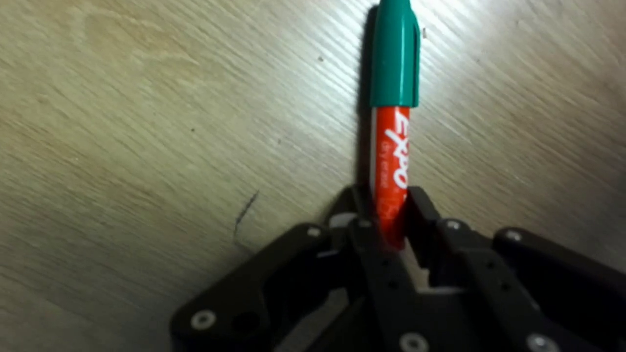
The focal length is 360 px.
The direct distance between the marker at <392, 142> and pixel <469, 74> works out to 6.3 cm.
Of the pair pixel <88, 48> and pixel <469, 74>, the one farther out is pixel <469, 74>.
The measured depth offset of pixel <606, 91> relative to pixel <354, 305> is 10.0 cm.
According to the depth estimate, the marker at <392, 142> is 15.4 cm from the camera.
